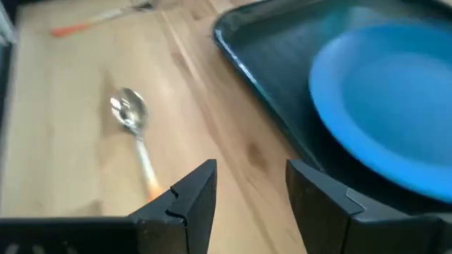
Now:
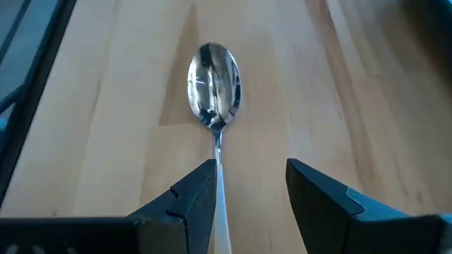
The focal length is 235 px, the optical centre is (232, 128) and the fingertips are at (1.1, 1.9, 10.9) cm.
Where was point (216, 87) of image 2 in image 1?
[132, 107]
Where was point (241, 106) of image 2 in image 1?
[149, 117]
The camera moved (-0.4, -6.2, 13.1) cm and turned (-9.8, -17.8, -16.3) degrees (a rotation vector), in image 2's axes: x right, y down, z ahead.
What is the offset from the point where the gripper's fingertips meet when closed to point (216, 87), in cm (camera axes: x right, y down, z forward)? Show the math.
In image 1: (132, 107)
Lens distortion: small
With the camera's turn undone = (132, 107) rotated by (9.8, 17.8, 16.3) degrees = (222, 52)
Shift in y = 52 - 87 = -35 px
Pixels from centre = 52 - 128 = -76 px
Depth = (focal length · move down - pixels from centre · move ahead) / shift = (235 · (-6.2) - (-76) · 13.1) / (-35) = (-1457 - (-995.6)) / (-35) = -461.4 / (-35) = 13.2 cm
Right of the camera = (x - centre x) · depth / focal length = (216 - 232) · 13.2 / 235 = -0.9 cm
Down from the camera = (y - centre y) · depth / focal length = (87 - 128) · 13.2 / 235 = -2.3 cm
From the fingertips = (right, down, depth) - fingertips = (-0.9, -2.3, 13.2) - (1.1, 1.9, 10.9) = (-2.0, -4.2, 2.3) cm
Would the fingertips close on that exact spot? no
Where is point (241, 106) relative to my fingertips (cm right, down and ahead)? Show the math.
In image 1: (149, 117)
Lens distortion: small
With the camera's turn undone = (149, 117) rotated by (9.8, 17.8, 16.3) degrees = (235, 66)
Shift in y = 66 - 106 = -40 px
Pixels from centre = 66 - 128 = -62 px
Depth = (focal length · move down - pixels from centre · move ahead) / shift = (235 · (-6.2) - (-62) · 13.1) / (-40) = (-1457 - (-812.2)) / (-40) = -644.8 / (-40) = 16.1 cm
Right of the camera = (x - centre x) · depth / focal length = (241 - 232) · 16.1 / 235 = 0.6 cm
Down from the camera = (y - centre y) · depth / focal length = (106 - 128) · 16.1 / 235 = -1.5 cm
From the fingertips = (right, down, depth) - fingertips = (0.6, -1.5, 16.1) - (1.1, 1.9, 10.9) = (-0.5, -3.4, 5.2) cm
Would the fingertips close on that exact spot? no
